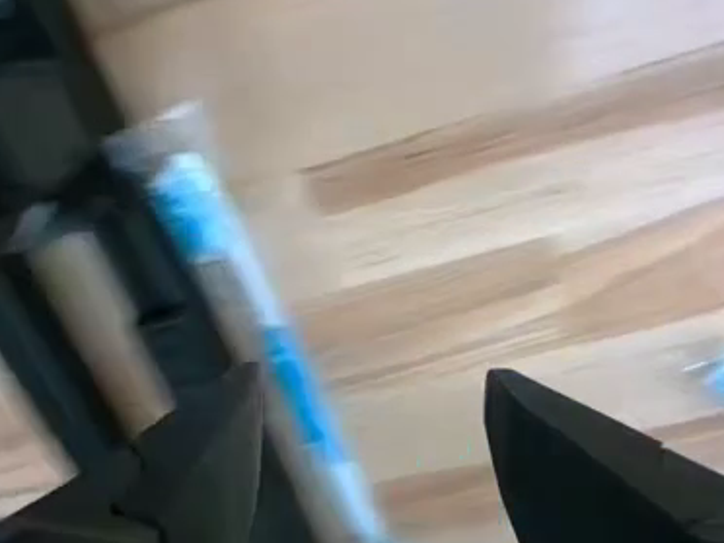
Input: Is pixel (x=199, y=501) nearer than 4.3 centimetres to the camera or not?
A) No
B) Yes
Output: A)
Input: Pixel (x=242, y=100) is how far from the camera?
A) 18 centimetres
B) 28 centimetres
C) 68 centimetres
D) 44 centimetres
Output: A)
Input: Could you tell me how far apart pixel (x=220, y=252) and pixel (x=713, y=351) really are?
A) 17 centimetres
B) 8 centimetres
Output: A)
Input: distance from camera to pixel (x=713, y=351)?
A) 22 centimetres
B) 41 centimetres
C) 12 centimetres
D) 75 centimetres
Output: A)
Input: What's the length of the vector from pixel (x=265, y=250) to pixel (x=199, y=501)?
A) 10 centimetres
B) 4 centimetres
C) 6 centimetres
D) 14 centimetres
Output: D)
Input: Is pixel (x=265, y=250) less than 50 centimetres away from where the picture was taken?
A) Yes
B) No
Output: A)
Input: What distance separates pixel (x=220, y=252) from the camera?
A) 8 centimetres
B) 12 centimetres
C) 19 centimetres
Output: C)
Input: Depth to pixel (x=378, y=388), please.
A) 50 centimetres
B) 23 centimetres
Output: B)
